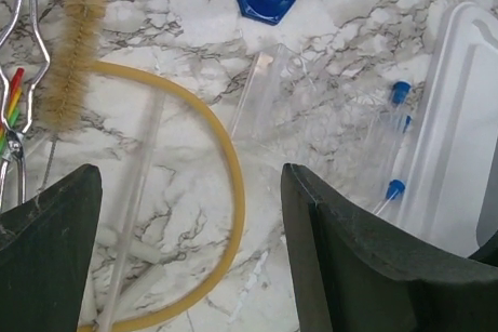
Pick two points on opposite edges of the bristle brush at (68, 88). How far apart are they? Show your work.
Actual size ≈ 2.7 cm
Opposite edges: (44, 83), (86, 93)
Size in the image = √((86 − 44)² + (93 − 83)²) = 43 px
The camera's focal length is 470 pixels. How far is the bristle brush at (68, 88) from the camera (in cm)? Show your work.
Depth = focal length × actual size / size in the image = 470 × 2.7 / 43 = 29.5 cm
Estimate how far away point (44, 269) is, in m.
0.096
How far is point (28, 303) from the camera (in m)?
0.088
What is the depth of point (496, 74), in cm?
47.6
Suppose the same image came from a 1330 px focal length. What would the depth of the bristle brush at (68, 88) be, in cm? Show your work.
Depth = focal length × actual size / size in the image = 1330 × 2.7 / 43 = 83.5 cm
